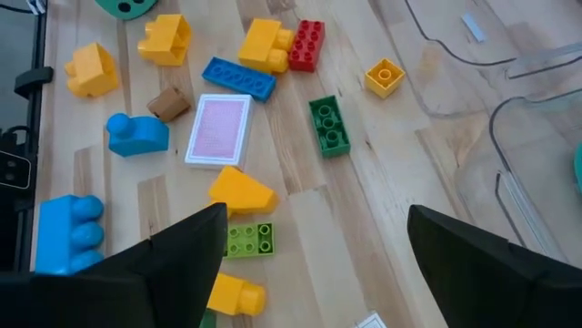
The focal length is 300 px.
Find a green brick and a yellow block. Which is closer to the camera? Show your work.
Green brick: pixel (334, 146), depth ~ 32.5 cm
Yellow block: pixel (267, 44), depth ~ 36.5 cm
Compare the depths: 32.5 < 36.5
Closer to the camera: green brick
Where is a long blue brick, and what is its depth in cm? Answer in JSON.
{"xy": [225, 73], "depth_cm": 38.4}
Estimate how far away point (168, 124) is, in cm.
38.5
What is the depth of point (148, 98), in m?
0.406
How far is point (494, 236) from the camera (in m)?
0.079
